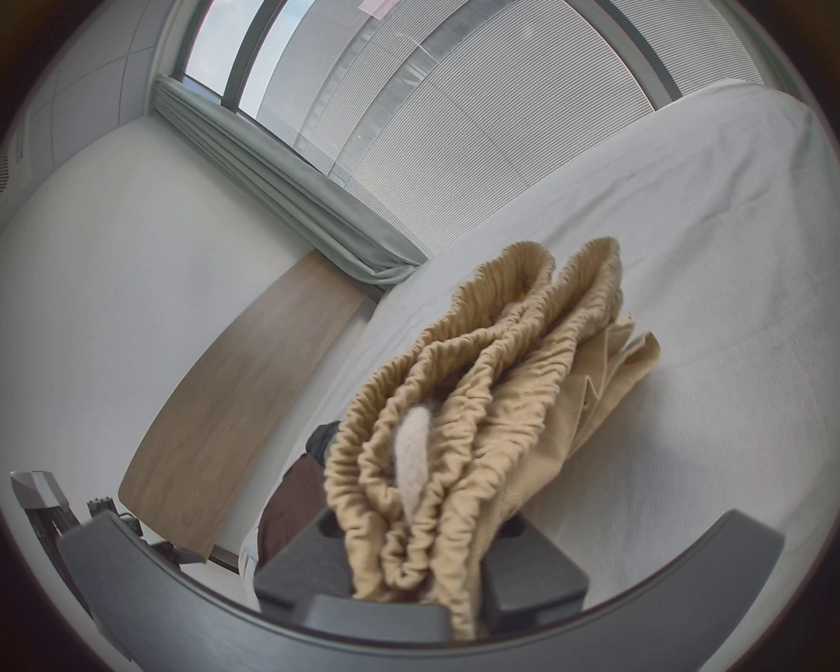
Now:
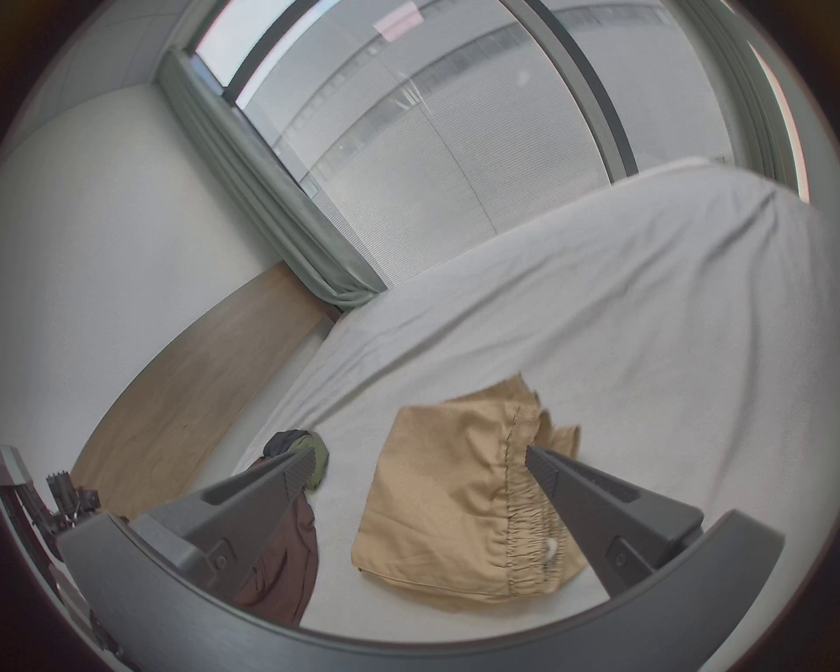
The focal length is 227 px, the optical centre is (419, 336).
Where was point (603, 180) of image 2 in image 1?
[646, 110]
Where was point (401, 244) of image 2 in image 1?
[436, 209]
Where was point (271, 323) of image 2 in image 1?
[312, 313]
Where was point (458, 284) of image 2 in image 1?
[509, 233]
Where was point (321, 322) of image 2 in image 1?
[364, 304]
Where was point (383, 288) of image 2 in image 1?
[424, 259]
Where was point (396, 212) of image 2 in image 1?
[425, 176]
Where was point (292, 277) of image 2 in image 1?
[328, 263]
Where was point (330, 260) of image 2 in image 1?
[364, 239]
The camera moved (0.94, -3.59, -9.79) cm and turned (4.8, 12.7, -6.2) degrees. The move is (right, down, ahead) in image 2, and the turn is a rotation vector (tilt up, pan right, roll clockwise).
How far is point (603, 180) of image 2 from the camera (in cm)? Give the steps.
Same point in image 1: (646, 110)
Lens distortion: too large to triangulate
Estimated depth ≈ 70.7 cm
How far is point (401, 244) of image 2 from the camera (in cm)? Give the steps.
Same point in image 1: (436, 209)
Lens distortion: too large to triangulate
Estimated depth ≈ 113.0 cm
